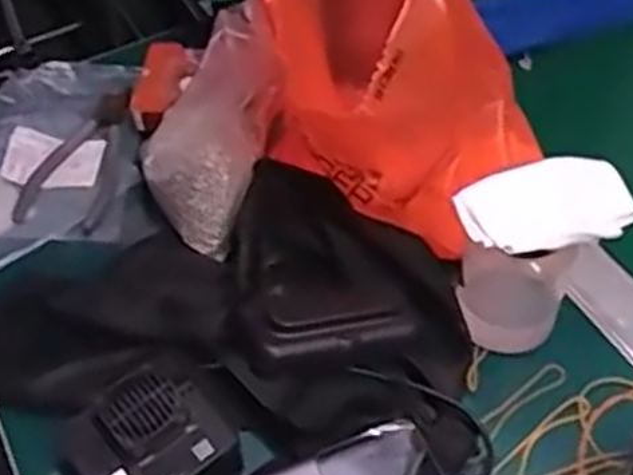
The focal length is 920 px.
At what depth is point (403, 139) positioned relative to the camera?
0.51 metres

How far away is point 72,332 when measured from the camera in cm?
56.3

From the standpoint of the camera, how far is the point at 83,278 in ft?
1.92

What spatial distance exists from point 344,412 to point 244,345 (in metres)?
0.08

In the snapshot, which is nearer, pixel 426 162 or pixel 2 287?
pixel 426 162

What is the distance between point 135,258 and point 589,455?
293 millimetres

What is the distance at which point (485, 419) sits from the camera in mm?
538

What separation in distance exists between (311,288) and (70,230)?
0.18m

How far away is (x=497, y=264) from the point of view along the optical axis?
0.55 m

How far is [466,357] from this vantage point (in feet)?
1.82

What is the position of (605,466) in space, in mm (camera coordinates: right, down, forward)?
(159, 126, 518)

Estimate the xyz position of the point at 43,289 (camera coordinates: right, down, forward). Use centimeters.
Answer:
(-17.6, 3.3, 58.7)

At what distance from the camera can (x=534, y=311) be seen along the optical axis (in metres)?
0.54

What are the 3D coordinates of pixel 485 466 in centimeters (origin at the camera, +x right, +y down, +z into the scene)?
(9.2, 12.5, 51.2)

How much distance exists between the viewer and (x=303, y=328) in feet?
1.73

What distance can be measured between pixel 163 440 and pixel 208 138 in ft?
0.63

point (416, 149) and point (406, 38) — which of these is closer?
point (406, 38)

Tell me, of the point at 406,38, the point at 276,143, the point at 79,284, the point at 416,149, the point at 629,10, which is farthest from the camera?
the point at 629,10

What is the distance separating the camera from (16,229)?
2.042 feet

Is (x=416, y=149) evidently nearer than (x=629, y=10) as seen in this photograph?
Yes

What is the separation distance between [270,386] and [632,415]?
20.6 cm

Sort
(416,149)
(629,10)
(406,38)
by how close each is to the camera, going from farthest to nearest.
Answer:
1. (629,10)
2. (416,149)
3. (406,38)

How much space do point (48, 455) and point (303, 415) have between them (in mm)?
149
